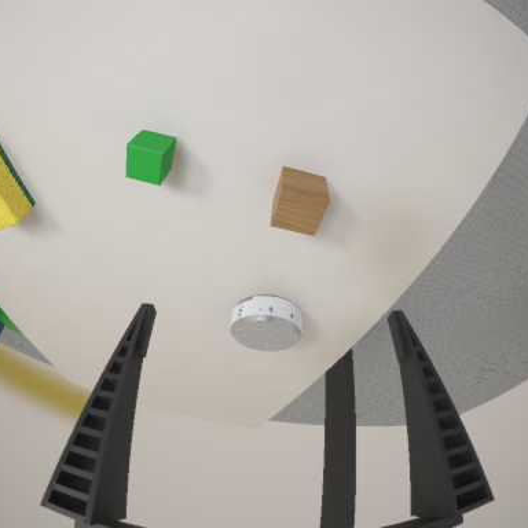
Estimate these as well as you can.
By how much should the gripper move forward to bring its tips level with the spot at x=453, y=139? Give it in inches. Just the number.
4.6
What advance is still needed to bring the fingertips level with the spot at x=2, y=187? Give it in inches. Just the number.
4.8
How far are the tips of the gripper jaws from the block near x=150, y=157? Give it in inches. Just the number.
5.4
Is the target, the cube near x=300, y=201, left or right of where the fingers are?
right
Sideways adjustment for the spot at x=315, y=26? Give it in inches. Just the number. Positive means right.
+1.0
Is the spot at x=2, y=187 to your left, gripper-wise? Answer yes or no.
Yes.
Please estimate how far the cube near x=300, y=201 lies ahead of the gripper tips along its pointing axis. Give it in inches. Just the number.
3.6
